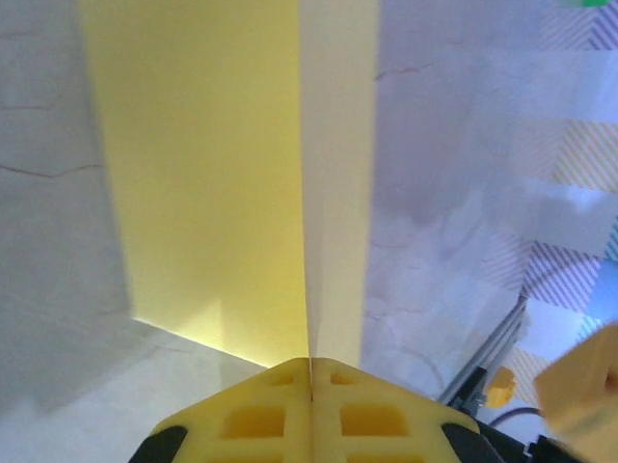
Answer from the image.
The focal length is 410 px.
In the actual world, the point at 393,268 is how far from the paper located at 198,163 in inches? Approx. 5 inches.
So which is further, the point at 188,213 or the point at 25,127? The point at 188,213.
Say the depth of the point at 163,107. [inches] Approx. 3 inches.
Compute the depth of the paper located at 198,163 in camera coordinates. [inches] Approx. 4 inches.
For this image, is the point at 232,330 less than 7.5 inches away from the camera? Answer yes or no. Yes.
Please determine how far apart the point at 243,271 and the point at 263,190 are. [inches] Approx. 1 inch.
